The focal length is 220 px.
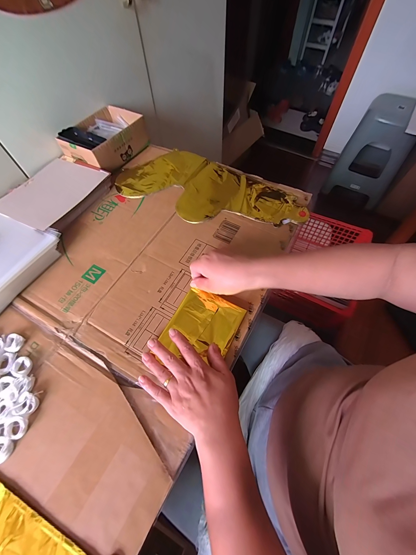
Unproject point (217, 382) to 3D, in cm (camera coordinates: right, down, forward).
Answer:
(1.3, 14.1, 30.1)

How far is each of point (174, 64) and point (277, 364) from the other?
1606mm

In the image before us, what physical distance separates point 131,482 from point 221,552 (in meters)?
0.126

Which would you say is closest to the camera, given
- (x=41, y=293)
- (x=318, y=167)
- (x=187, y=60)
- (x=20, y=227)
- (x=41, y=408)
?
(x=41, y=408)

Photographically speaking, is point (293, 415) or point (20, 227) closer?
point (293, 415)

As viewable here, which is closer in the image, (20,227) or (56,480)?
(56,480)

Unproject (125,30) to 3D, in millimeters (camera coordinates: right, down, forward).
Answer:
(-217, -645, 595)

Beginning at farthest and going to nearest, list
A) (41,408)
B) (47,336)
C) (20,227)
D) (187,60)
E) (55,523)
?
(187,60) → (20,227) → (47,336) → (41,408) → (55,523)

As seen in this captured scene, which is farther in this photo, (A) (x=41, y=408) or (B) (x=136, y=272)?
(B) (x=136, y=272)

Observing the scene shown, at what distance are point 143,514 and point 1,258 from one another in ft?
1.534

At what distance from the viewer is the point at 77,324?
1.232 feet

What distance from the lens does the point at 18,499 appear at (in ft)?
0.886

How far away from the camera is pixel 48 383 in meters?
0.333

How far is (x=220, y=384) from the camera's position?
0.980 ft

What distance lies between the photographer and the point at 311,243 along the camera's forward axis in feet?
3.220

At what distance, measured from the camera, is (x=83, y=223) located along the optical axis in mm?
495

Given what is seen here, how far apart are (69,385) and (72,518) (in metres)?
0.148

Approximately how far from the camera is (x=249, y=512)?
8.66 inches

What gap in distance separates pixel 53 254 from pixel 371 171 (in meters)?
2.481

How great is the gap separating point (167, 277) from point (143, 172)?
1.039ft

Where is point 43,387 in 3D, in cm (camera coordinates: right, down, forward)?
(-24.1, 16.1, 33.0)

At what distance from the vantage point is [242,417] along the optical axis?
1.505 feet

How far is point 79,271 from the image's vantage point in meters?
0.429
